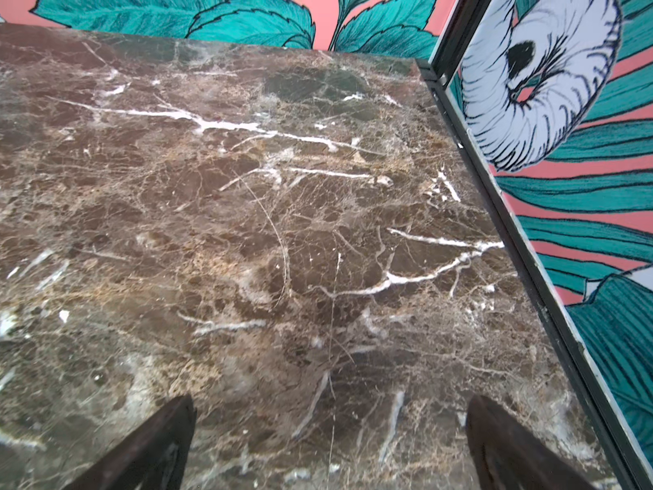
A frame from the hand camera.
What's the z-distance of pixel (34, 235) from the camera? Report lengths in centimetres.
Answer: Around 20.3 centimetres.
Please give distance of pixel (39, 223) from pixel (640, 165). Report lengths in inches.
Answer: Around 19.0 inches.
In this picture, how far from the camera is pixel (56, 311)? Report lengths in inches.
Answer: Around 7.1 inches.
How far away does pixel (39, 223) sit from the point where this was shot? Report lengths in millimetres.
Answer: Around 208 millimetres.
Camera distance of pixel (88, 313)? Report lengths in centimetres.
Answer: Around 18.3 centimetres.
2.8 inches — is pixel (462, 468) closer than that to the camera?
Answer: Nope.
